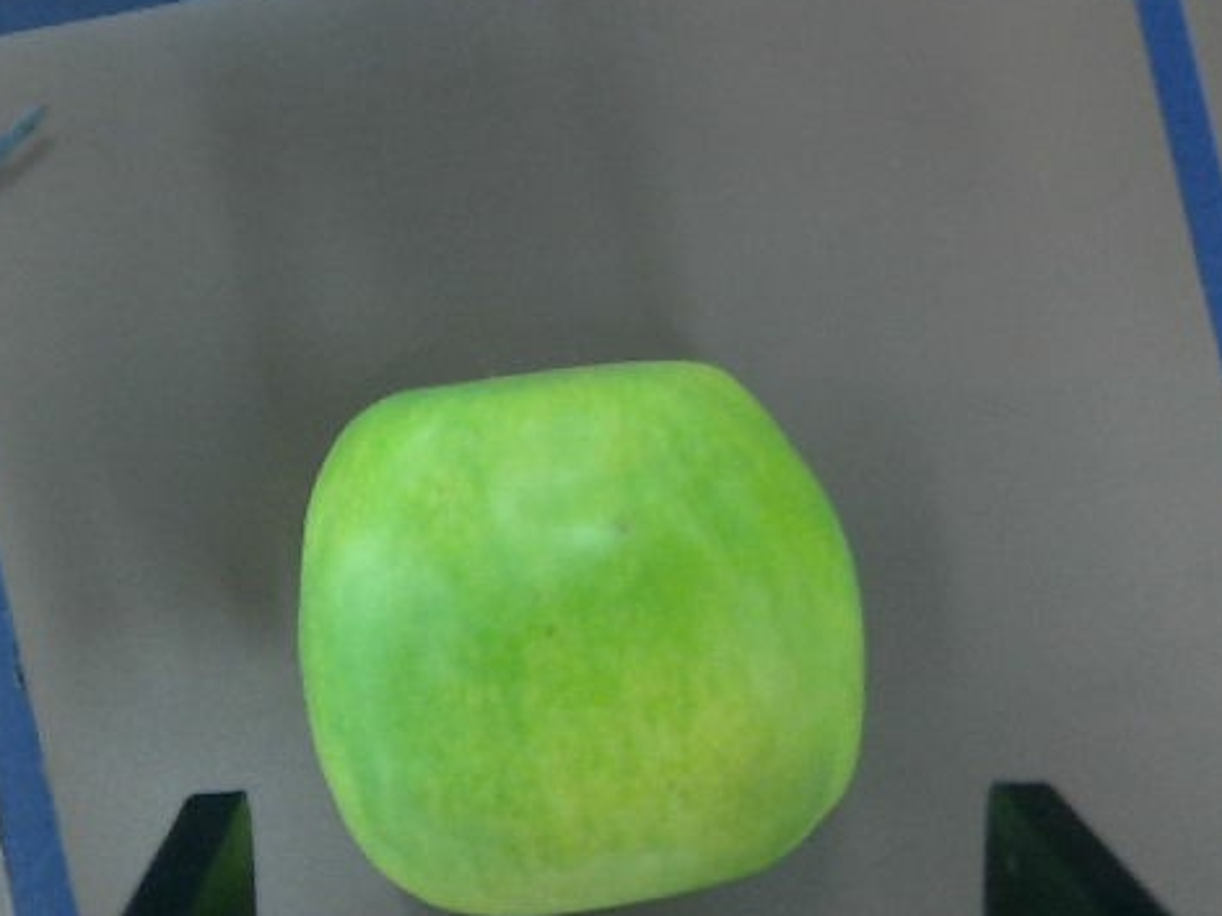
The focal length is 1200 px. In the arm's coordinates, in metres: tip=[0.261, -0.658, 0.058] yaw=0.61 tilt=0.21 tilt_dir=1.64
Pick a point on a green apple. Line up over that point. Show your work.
Green apple: pixel (585, 637)
Where the gripper would land: (608, 810)
Error right in the image ~ -0.003 m
Error up in the image ~ 0.023 m
Image right, in the arm's axes = (cos(yaw), sin(yaw)) = (cos(0.61), sin(0.61)) = (0.820, 0.573)
Image up, in the arm's axes = (-sin(yaw), cos(yaw)) = (-0.573, 0.820)
Move = error right * image right + error up * image up = -0.003 * (0.820, 0.573) + 0.023 * (-0.573, 0.820) = (-0.016, 0.017) m
New position = tip + move = (0.261, -0.658) + (-0.016, 0.017) = (0.245, -0.641) m
Distance to move = sqrt((-0.016)**2 + 0.017**2) = 0.023 m
Lined up to begin with (within 0.02 m)? 0.023 >= 0.02, so no
